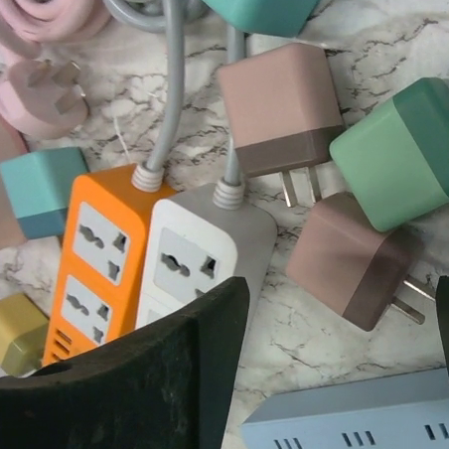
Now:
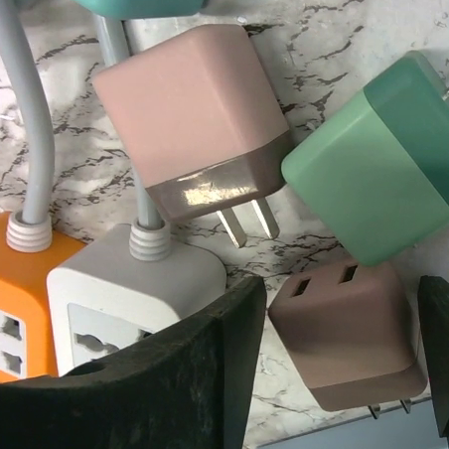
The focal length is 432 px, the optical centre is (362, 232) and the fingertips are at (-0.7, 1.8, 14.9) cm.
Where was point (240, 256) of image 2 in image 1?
[290, 221]
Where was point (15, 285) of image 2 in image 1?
[131, 209]
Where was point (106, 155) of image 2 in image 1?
[212, 130]
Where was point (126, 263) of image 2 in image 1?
[209, 206]
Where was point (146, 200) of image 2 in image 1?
[233, 160]
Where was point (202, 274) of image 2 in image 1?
[259, 228]
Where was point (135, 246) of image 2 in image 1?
[217, 196]
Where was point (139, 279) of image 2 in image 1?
[217, 218]
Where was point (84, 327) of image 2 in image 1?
[169, 248]
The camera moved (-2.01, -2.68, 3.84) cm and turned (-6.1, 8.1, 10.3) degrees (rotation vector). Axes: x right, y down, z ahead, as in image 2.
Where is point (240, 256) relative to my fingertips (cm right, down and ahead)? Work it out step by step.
Match in image 1: (290, 221)
Lens distortion: small
Without the rotation = (290, 221) rotated by (6.1, -8.1, -10.3) degrees = (220, 193)
Parallax in y = 193 - 256 = -63 px
Pixels from centre = 193 - 232 = -39 px
Depth = (focal length * move down - pixels from centre * move ahead) / parallax = (432 * (-2.68) - (-39) * 3.84) / (-63) = (-1157.76 - (-149.76)) / (-63) = -1008 / (-63) = 16.0 cm
Right of the camera = (x - centre x) * depth / focal length = (240 - 362) * 16.0 / 432 = -4.5 cm
Down from the camera = (y - centre y) * depth / focal length = (256 - 232) * 16.0 / 432 = 0.9 cm
Offset = (right, down, depth) - fingertips = (-4.5, 0.9, 16.0) - (-0.7, 1.8, 14.9) = (-3.8, -0.9, 1.1) cm
Is that point where the fingertips would close? maybe
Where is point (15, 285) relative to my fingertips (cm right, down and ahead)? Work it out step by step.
Match in image 1: (131, 209)
Lens distortion: small
Without the rotation = (131, 209) rotated by (6.1, -8.1, -10.3) degrees = (39, 210)
Parallax in y = 210 - 285 = -75 px
Pixels from centre = 210 - 232 = -22 px
Depth = (focal length * move down - pixels from centre * move ahead) / parallax = (432 * (-2.68) - (-22) * 3.84) / (-75) = (-1157.76 - (-84.48)) / (-75) = -1073.28 / (-75) = 14.3 cm
Right of the camera ~ -11.7 cm
Down from the camera ~ 1.8 cm
Offset = (right, down, depth) - fingertips = (-11.7, 1.8, 14.3) - (-0.7, 1.8, 14.9) = (-11.0, 0.0, -0.6) cm
Is that point where the fingertips would close? no
